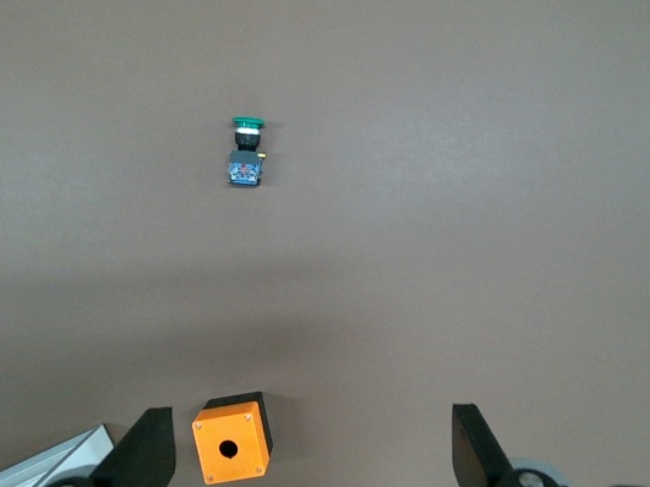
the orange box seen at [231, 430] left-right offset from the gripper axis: Left: 12 centimeters.
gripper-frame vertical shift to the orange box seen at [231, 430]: Down: 20 centimeters.
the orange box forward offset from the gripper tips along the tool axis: 36 centimeters.
